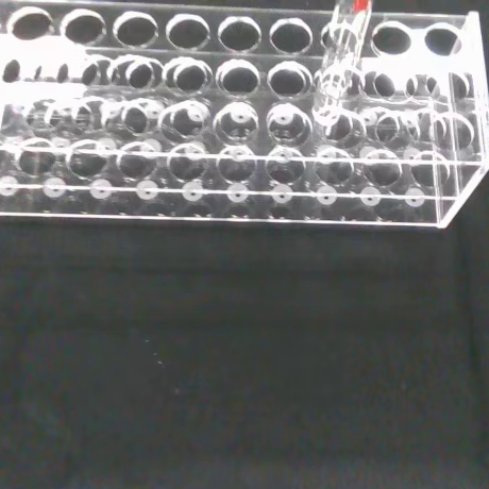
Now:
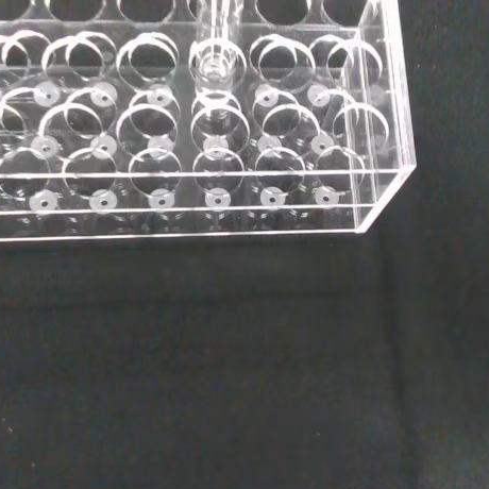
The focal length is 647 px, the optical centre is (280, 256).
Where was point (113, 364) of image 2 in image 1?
[240, 317]
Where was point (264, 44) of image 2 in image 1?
[368, 75]
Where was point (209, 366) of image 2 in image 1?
[316, 324]
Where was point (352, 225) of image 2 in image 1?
[434, 220]
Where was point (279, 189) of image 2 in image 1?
[376, 188]
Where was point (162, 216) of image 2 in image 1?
[281, 206]
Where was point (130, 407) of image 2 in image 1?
[252, 351]
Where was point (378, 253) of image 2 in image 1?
[457, 245]
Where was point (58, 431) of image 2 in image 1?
[197, 365]
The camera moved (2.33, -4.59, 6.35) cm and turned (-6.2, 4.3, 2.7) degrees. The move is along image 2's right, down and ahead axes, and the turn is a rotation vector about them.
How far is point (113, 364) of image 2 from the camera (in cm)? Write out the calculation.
Same point in image 1: (240, 317)
Lens distortion: small
Without the rotation = (240, 317) rotated by (6.2, -4.3, -2.7) degrees = (192, 250)
Shift in y = 250 - 364 = -114 px
Pixels from centre = 250 - 256 = -6 px
Depth = (focal length * move down - pixels from centre * move ahead) / shift = (647 * (-4.59) - (-6) * 6.35) / (-114) = (-2969.73 - (-38.1)) / (-114) = -2931.63 / (-114) = 25.7 cm
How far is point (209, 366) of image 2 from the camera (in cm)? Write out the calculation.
Same point in image 1: (316, 324)
Lens distortion: small
Without the rotation = (316, 324) rotated by (6.2, -4.3, -2.7) degrees = (269, 253)
Shift in y = 253 - 366 = -113 px
Pixels from centre = 253 - 256 = -3 px
Depth = (focal length * move down - pixels from centre * move ahead) / shift = (647 * (-4.59) - (-3) * 6.35) / (-113) = (-2969.73 - (-19.05)) / (-113) = -2950.68 / (-113) = 26.1 cm
